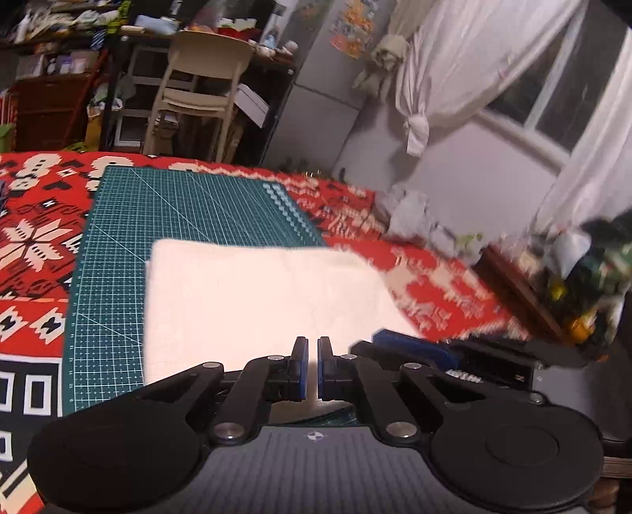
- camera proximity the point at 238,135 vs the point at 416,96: The point at 416,96
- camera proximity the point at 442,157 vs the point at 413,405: The point at 413,405
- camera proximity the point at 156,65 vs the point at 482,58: The point at 482,58
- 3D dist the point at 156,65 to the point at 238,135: 0.73 m
